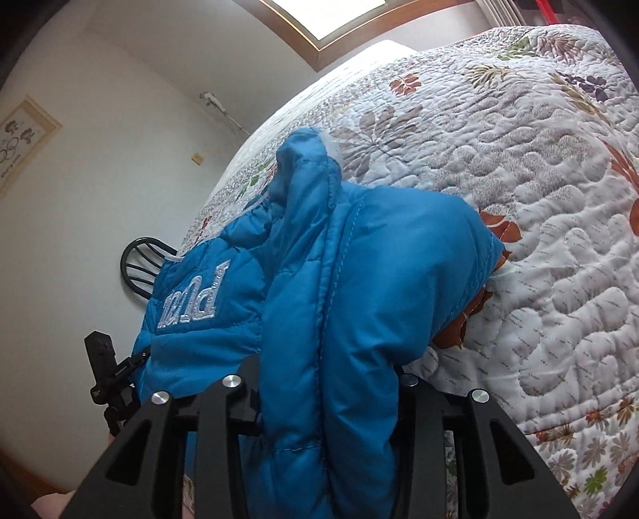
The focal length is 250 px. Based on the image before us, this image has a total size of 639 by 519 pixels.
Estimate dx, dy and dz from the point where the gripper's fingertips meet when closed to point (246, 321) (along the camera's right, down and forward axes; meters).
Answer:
(-0.046, -0.006, 0.017)

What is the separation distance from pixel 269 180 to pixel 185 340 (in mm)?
330

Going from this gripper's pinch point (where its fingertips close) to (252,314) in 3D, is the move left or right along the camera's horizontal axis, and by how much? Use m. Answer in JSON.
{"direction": "left", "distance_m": 0.042}

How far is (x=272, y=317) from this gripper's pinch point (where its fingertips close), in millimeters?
47

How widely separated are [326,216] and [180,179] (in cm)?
178.2

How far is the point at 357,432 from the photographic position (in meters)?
0.062

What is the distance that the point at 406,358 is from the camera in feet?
0.230

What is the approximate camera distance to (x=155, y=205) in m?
1.273

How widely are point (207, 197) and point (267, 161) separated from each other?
1.335 m

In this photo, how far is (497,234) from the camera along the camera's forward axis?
10.3 centimetres

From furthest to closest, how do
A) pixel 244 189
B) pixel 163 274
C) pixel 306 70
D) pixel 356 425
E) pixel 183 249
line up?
pixel 306 70, pixel 183 249, pixel 244 189, pixel 163 274, pixel 356 425

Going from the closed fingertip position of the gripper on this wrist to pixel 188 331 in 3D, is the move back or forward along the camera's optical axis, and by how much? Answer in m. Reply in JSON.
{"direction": "forward", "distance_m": 0.044}

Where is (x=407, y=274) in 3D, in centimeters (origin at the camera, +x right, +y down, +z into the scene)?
(2.7, 0.1, 7.2)

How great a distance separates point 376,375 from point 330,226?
0.061 metres

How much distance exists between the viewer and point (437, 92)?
0.666 feet

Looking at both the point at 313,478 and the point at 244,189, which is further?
the point at 244,189

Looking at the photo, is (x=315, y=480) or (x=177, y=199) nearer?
(x=315, y=480)

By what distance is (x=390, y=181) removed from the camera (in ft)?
0.599

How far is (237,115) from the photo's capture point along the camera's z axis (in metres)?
1.684

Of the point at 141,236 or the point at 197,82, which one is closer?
the point at 141,236

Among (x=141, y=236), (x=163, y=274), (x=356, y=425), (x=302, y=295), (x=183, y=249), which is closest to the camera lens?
(x=356, y=425)

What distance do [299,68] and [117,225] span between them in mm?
1667

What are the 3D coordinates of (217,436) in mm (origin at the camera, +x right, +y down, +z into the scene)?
(-28, 45, 52)

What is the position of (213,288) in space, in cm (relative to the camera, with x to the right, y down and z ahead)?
(-8.3, 1.3, 18.0)

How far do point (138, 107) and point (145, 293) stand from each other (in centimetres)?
147.0

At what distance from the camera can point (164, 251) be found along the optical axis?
123.6 centimetres

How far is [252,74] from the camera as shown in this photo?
4.597ft
